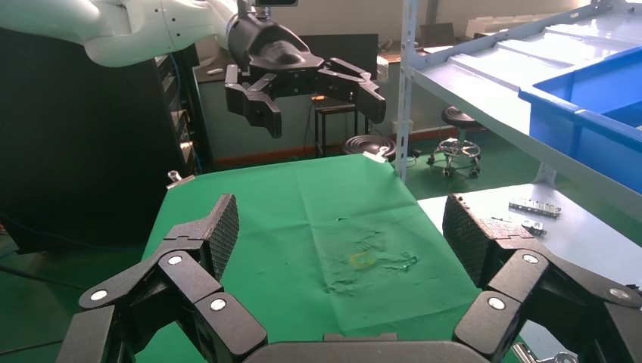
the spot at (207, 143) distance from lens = 237.8 cm
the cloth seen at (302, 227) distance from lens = 70.4 cm
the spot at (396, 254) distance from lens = 62.4 cm
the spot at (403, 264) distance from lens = 60.0 cm
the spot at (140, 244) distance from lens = 207.6 cm
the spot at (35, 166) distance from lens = 171.1 cm
